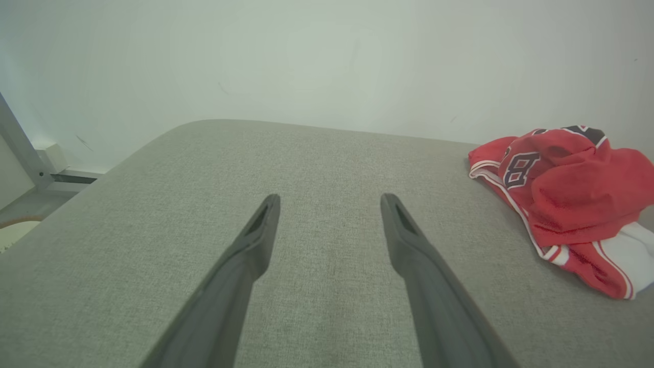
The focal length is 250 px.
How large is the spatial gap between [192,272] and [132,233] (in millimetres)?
86

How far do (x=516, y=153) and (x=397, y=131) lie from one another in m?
0.377

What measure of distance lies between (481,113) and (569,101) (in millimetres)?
211

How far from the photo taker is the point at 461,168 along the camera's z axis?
36.9cm

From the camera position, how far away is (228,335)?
0.206ft

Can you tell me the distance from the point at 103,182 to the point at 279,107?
0.422 metres

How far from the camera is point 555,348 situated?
182 millimetres

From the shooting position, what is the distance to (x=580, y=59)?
526mm

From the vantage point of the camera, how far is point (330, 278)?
214 mm

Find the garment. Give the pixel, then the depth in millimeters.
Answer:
[566,194], 231 millimeters

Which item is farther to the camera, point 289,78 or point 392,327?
point 289,78

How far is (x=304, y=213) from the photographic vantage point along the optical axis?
0.880ft

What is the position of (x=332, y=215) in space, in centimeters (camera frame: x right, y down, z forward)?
(0.6, 2.3, 26.7)

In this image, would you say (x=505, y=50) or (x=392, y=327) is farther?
(x=505, y=50)

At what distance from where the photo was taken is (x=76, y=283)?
0.654ft

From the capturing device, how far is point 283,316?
0.190 metres

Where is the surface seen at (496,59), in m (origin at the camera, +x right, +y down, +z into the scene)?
(0.382, -0.305, 0.541)
